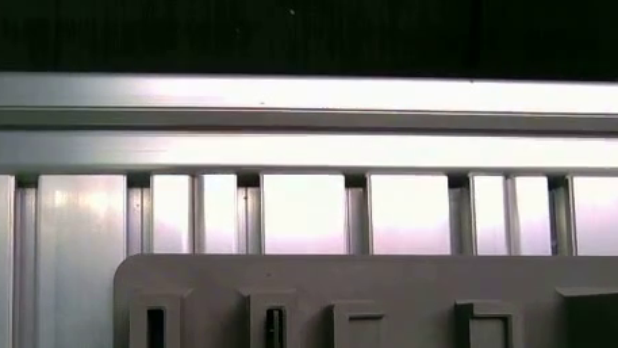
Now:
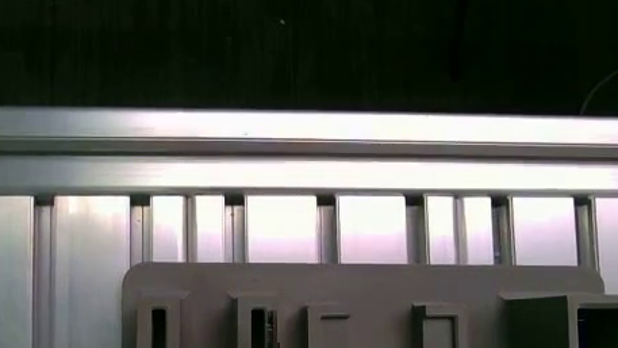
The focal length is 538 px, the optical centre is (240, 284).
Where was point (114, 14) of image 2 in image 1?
[119, 4]
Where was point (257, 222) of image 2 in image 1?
[275, 207]
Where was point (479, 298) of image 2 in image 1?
[535, 295]
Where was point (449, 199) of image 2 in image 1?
[499, 179]
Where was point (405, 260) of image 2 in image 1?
[447, 251]
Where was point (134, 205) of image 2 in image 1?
[132, 186]
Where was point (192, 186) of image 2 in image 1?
[200, 164]
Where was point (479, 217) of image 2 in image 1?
[533, 200]
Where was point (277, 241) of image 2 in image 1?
[299, 229]
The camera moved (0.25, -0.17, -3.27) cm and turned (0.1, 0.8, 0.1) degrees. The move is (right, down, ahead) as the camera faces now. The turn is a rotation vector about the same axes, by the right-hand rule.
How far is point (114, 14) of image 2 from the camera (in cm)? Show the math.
Same point in image 1: (119, 4)
Lens distortion: small
Without the rotation = (119, 4) rotated by (-0.1, -0.8, -0.1) degrees = (111, 5)
Shift in y = 5 - 14 = -9 px, too small to triangulate
Estimated depth ~ 103.9 cm
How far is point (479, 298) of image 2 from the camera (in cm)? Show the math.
Same point in image 1: (535, 295)
Lens distortion: small
Without the rotation = (535, 295) rotated by (-0.1, -0.8, -0.1) degrees = (525, 295)
Shift in x = 525 - 479 = 46 px
Pixels from centre = 525 - 240 = 285 px
Depth = (focal length * move right - pixels from centre * move ahead) / shift = (538 * 0.25 - 285 * (-3.27)) / 46 = (134.5 - (-931.95)) / 46 = 1066.45 / 46 = 23.2 cm
